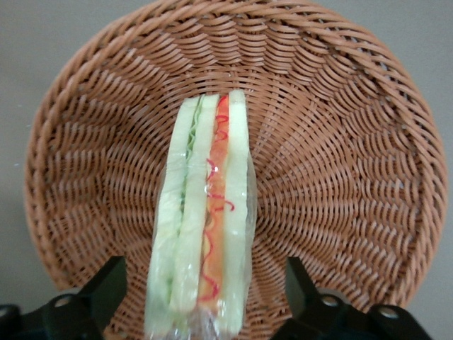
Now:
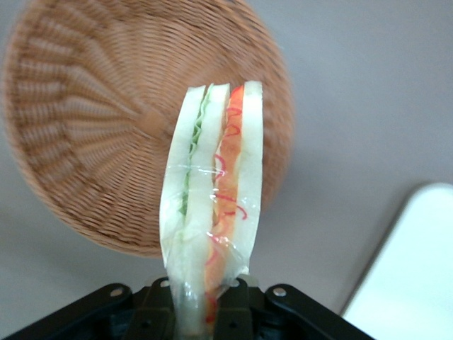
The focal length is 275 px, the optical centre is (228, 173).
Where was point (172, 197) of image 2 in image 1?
moved
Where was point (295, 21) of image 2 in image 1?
[440, 121]
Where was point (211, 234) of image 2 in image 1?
moved
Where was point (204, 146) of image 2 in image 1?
moved
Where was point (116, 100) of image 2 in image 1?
hidden
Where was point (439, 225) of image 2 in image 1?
out of view
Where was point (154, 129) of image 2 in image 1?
hidden
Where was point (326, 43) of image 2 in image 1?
out of view
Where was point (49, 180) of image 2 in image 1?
[70, 254]
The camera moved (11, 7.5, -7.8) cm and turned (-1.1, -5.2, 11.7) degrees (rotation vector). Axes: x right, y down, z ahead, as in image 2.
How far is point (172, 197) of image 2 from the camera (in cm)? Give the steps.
Same point in image 1: it moved, so can't triangulate
Depth by eye ≈ 13.0 cm
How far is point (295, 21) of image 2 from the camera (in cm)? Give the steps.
Same point in image 1: (440, 121)
Lens distortion: small
With the camera's turn undone = (440, 121) rotated by (1.1, 5.2, -11.7) degrees = (467, 63)
Parallax in x = 467 - 295 = 172 px
Pixels from centre = 467 - 228 = 239 px
Depth = (focal length * move right - pixels from centre * move ahead) / parallax = (275 * 11 - 239 * (-7.8)) / 172 = (3025 - (-1864.2)) / 172 = 4889.2 / 172 = 28.4 cm
